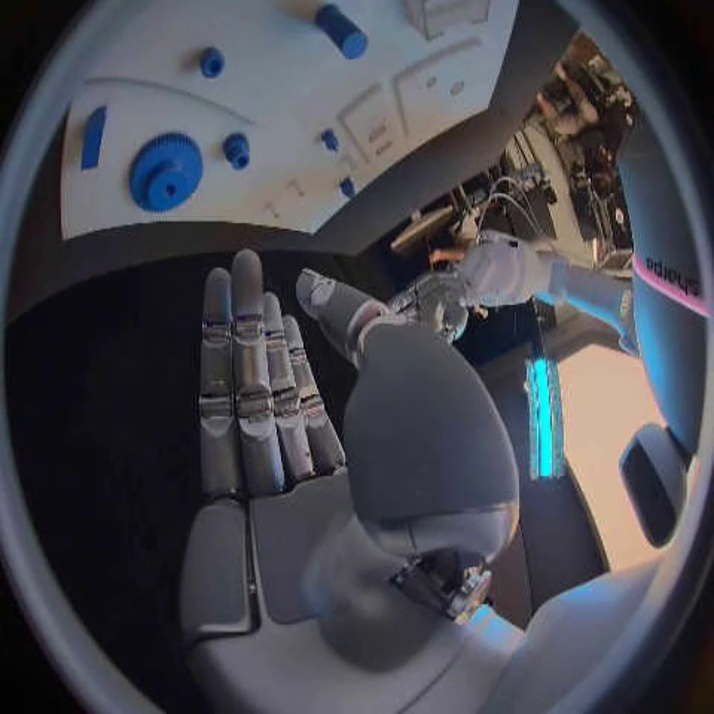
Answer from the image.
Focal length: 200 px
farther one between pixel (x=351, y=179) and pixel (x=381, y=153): pixel (x=351, y=179)
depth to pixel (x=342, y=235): 50 centimeters
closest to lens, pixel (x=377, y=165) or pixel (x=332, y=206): pixel (x=377, y=165)
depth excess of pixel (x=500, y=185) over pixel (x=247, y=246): 24 centimeters
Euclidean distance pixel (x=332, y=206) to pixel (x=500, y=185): 72 centimeters
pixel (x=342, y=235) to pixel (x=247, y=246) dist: 28 centimeters
